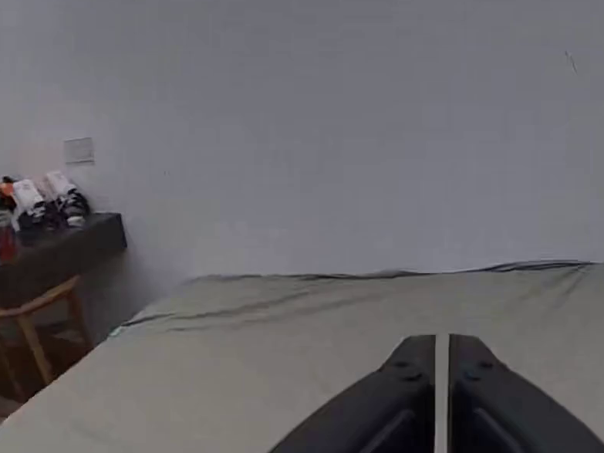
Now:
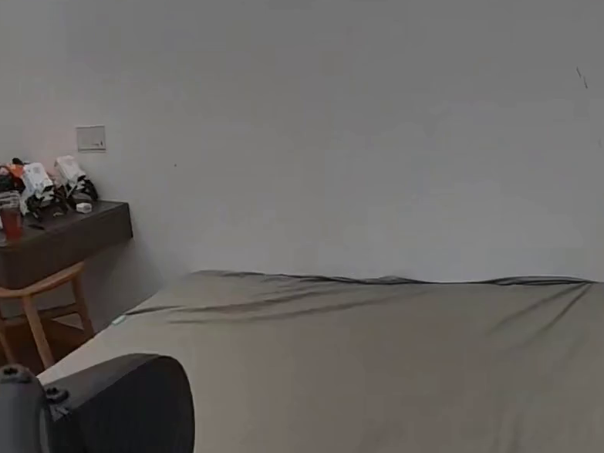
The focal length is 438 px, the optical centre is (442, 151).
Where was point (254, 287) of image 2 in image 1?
[251, 290]
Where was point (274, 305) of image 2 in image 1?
[272, 307]
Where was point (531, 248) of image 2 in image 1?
[529, 233]
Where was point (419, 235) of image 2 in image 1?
[414, 227]
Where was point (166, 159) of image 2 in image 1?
[155, 166]
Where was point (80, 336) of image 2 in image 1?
[79, 351]
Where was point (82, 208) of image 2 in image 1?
[74, 222]
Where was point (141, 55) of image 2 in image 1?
[124, 63]
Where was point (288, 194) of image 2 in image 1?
[280, 193]
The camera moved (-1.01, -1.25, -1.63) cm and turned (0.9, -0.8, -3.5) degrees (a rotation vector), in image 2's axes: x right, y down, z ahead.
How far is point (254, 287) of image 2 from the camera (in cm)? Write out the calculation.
In image 1: (251, 290)
Lens distortion: too large to triangulate
Depth by eye ≈ 127.4 cm
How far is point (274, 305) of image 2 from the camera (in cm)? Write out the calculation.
In image 1: (272, 307)
Lens distortion: too large to triangulate
Depth by eye ≈ 115.7 cm
